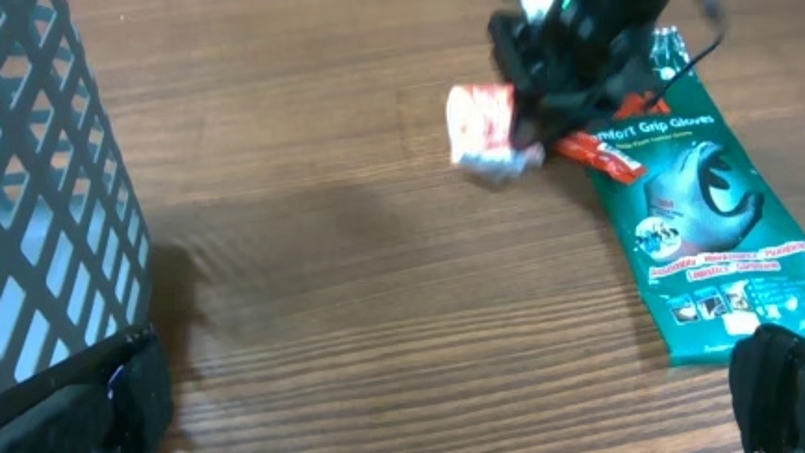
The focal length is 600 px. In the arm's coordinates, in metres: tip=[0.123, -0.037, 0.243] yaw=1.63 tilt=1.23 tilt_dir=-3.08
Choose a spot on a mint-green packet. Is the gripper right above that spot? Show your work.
Mint-green packet: at (731, 270)
Spot straight below the gripper: below the image
Error right in the image ≈ 0.181 m
Error up in the image ≈ 0.173 m
Image right, in the arm's axes = (cos(yaw), sin(yaw)) = (cos(1.63), sin(1.63)) = (-0.059, 0.998)
Image up, in the arm's axes = (-sin(yaw), cos(yaw)) = (-0.998, -0.059)
Move = error right × image right + error up × image up = 0.181 × (-0.059, 0.998) + 0.173 × (-0.998, -0.059) = (-0.183, 0.170) m
New position = tip + move = (0.123, -0.037) + (-0.183, 0.170) = (-0.060, 0.133) m
Distance to move = √((-0.183)² + 0.170²) = 0.250 m
Lined up (within 0.02 m)? 0.250 ≥ 0.02, so no
